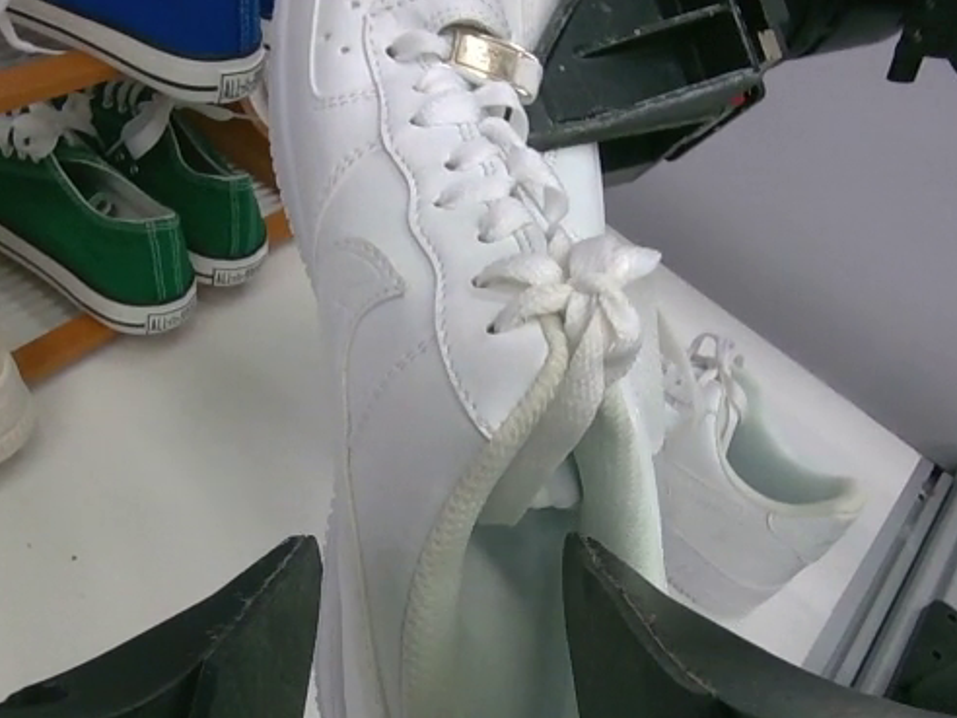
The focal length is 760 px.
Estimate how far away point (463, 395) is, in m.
0.137
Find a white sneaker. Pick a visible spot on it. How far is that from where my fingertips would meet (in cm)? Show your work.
Where the fingertips would meet: at (438, 554), depth: about 14.9 cm
White sneaker: at (483, 337), depth: about 13.9 cm
Forward = object depth - fingertip depth = 13.9 - 14.9 = -1.0 cm
Right of the fingertips: about 0.8 cm
Down from the fingertips: about -4.1 cm
Distance = sqrt(forward^2 + right^2 + down^2) = sqrt((-1.0)^2 + 0.8^2 + (-4.1)^2) = 4.3 cm
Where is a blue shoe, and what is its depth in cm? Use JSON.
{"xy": [187, 41], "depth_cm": 37.5}
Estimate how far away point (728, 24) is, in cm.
22.5
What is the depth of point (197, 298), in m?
0.529
